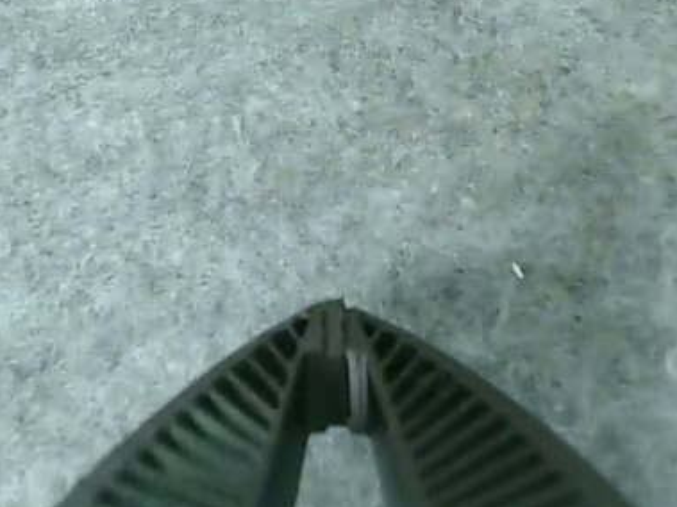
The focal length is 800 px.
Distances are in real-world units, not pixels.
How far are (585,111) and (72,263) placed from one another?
12.5 cm

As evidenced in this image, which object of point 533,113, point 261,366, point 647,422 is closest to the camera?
point 261,366

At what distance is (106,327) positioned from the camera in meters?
0.18

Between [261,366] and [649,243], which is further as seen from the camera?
[649,243]

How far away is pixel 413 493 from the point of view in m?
0.09

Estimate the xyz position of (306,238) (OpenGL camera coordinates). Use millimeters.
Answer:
(-7, 4, -185)

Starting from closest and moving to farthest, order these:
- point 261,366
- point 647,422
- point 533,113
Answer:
1. point 261,366
2. point 647,422
3. point 533,113

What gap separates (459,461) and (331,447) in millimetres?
81

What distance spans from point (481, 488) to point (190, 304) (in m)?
0.11

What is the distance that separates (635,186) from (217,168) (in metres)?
0.10

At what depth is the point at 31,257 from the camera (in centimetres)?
18.9

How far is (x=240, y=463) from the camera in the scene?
0.09m

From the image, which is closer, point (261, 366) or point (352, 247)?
point (261, 366)

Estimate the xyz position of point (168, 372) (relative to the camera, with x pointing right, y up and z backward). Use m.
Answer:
(-0.036, -0.025, -0.177)

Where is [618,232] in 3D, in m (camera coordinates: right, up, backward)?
(0.064, 0.005, -0.179)

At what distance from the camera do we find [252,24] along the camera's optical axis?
0.679 feet

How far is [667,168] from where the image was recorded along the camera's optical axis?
0.18m

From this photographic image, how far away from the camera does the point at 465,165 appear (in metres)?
0.19

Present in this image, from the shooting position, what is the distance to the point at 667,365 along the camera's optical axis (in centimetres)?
16.8

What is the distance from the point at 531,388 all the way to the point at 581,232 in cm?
3.7

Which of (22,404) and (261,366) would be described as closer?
(261,366)

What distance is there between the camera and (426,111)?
0.19 metres
